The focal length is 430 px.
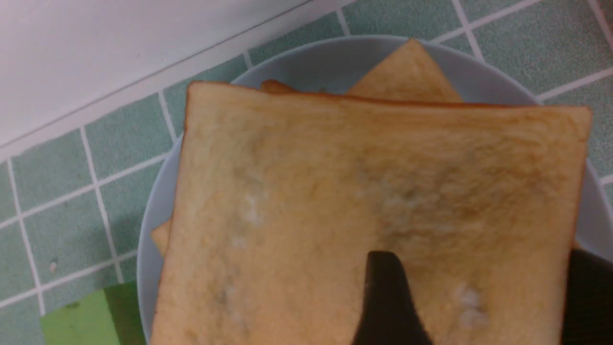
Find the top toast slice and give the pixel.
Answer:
(373, 181)

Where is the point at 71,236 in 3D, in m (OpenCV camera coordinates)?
(-0.128, 0.032, 0.233)

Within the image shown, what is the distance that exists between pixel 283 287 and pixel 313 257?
0.043 ft

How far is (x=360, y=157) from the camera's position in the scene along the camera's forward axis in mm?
131

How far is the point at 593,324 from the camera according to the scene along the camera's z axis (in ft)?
0.319

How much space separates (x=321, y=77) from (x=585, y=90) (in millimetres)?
113

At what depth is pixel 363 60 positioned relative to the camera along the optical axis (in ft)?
0.650

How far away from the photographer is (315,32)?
214 mm

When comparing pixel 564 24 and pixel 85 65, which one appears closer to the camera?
pixel 564 24

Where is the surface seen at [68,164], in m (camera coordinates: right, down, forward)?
(-0.132, -0.007, 0.239)

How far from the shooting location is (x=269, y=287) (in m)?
0.133

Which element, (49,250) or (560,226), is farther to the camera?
(49,250)

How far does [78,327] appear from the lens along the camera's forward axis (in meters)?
0.186

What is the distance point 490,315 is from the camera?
0.385ft

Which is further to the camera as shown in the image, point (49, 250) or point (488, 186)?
point (49, 250)

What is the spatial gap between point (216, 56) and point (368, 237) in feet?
0.459

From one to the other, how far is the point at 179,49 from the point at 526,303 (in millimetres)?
199

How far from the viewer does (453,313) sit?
11.9cm
